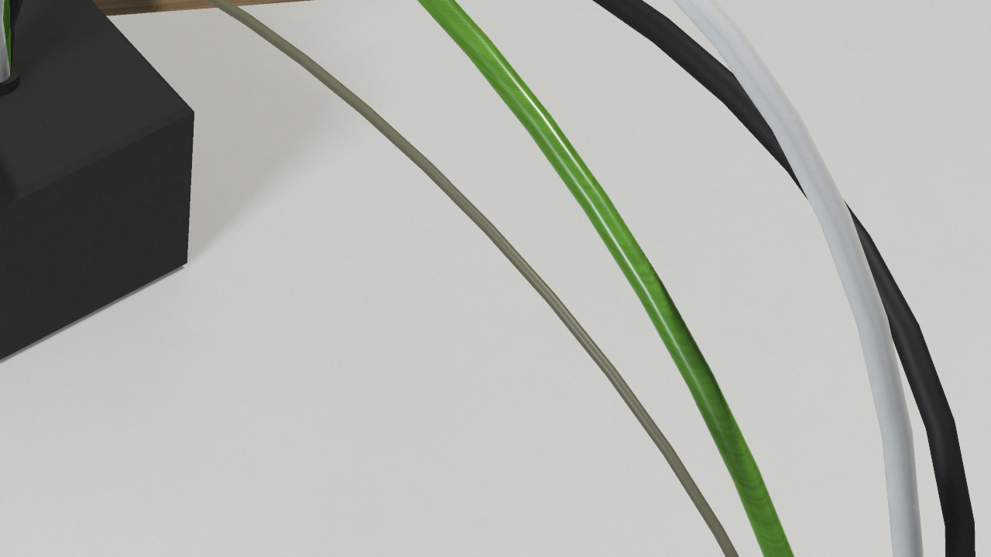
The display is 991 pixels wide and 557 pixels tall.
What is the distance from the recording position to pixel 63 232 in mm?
1391

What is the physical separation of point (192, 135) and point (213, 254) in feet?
0.219

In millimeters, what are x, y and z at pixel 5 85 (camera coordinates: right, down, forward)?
(-154, -61, 1384)

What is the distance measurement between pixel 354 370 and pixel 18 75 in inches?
5.80

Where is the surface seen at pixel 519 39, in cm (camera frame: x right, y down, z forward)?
(0.8, -8.3, 152.9)

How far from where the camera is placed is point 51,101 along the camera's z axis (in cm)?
138.7

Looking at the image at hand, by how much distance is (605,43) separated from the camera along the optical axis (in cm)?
153.1

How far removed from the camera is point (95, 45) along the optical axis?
55.28 inches

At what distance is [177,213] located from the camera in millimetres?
1426

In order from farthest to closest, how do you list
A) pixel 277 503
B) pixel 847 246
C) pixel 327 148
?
1. pixel 327 148
2. pixel 277 503
3. pixel 847 246

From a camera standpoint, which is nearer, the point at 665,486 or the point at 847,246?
the point at 847,246

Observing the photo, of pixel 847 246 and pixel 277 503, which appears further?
pixel 277 503

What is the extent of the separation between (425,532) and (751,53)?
380 mm

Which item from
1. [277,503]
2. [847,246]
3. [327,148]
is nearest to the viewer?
[847,246]

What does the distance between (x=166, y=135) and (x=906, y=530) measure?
0.381m

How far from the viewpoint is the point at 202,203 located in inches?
57.85

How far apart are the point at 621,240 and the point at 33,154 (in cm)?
28.3

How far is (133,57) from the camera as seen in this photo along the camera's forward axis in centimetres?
140.2

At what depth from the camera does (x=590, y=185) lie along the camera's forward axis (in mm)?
1158

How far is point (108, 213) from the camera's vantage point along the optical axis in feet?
4.592

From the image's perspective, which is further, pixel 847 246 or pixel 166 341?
pixel 166 341

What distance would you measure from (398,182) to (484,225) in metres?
0.336

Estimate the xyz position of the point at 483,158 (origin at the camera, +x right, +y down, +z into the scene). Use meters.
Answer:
(-0.004, -0.041, 1.492)
